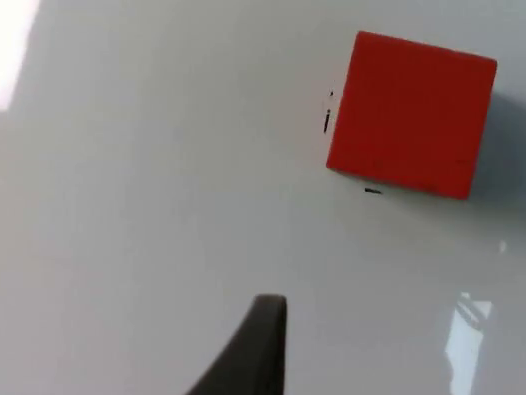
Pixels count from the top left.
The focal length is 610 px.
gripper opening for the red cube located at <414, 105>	4.7cm
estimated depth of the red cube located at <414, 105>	20.4cm
